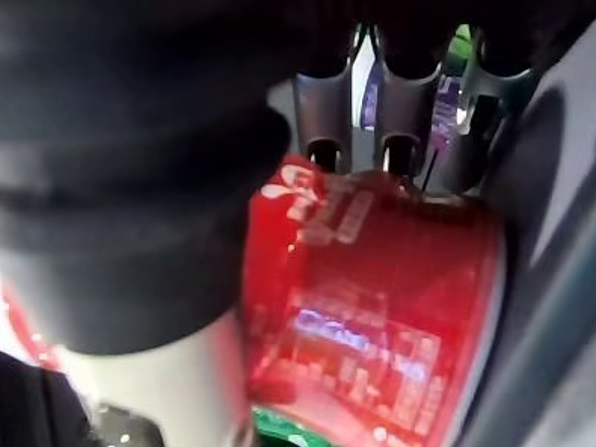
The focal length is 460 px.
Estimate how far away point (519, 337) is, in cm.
8.9
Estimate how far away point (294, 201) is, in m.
0.106
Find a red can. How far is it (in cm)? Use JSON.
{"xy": [374, 280], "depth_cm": 9.9}
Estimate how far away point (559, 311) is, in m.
0.080
